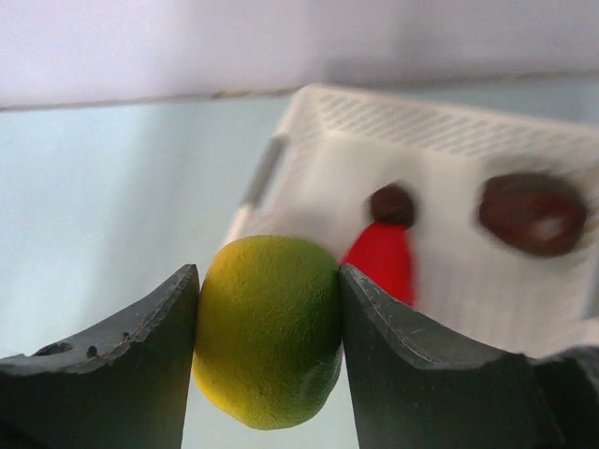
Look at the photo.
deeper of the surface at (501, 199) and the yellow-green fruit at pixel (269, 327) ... The surface at (501, 199).
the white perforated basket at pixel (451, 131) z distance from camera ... 39 centimetres.
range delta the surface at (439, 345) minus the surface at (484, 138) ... -30 centimetres.
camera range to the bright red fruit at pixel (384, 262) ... 35 centimetres.
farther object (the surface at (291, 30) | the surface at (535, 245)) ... The surface at (291, 30).
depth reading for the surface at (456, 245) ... 40 centimetres.
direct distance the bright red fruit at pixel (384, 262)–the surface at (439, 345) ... 28 centimetres.
